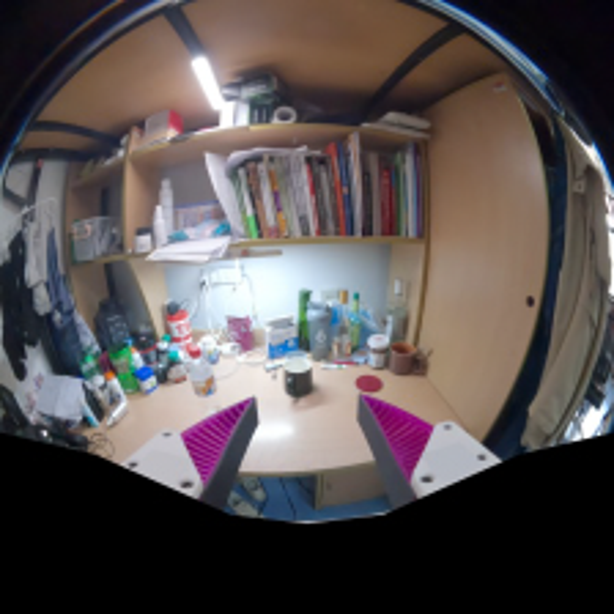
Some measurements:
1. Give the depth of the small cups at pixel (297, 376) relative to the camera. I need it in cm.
70.1
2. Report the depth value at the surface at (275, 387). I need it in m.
0.777
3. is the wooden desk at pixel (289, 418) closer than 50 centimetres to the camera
Nope
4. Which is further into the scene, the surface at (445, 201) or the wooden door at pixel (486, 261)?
surface at (445, 201)
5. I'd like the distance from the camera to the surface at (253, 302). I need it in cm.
111.7
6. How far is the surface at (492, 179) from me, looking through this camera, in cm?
38.8
